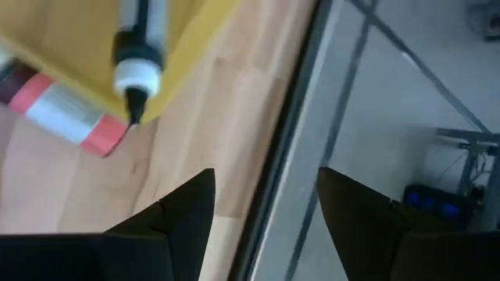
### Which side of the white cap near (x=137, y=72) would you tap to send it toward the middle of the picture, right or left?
left

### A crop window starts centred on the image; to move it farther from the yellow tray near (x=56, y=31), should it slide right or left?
right

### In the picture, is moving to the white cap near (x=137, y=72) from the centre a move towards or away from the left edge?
towards

